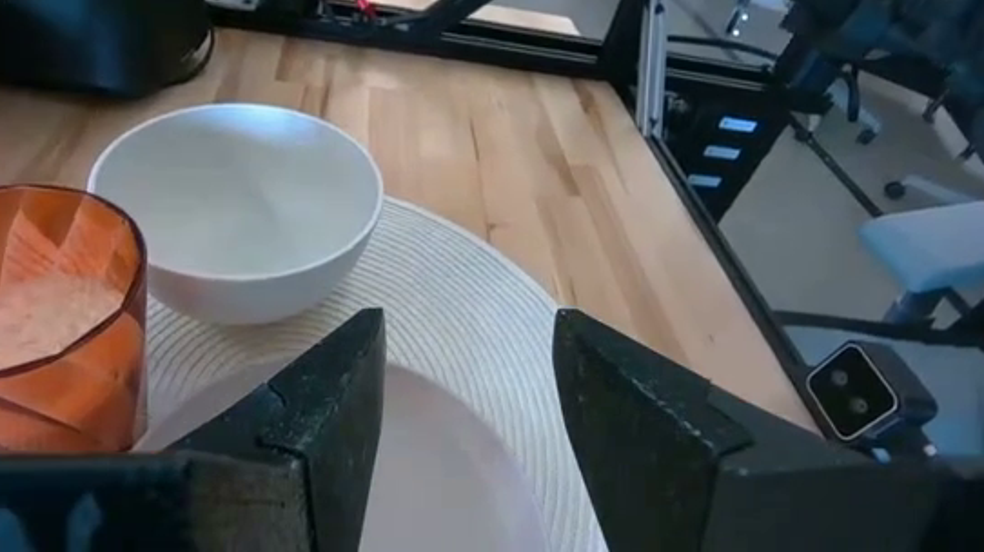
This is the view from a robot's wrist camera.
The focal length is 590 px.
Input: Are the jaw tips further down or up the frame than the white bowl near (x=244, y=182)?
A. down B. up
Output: A.
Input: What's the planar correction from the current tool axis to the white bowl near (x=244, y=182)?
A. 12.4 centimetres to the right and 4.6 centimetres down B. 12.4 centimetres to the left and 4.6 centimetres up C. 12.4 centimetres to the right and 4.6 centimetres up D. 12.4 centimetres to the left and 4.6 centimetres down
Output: D.
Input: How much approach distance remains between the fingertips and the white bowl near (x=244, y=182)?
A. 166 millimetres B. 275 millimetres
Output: B.
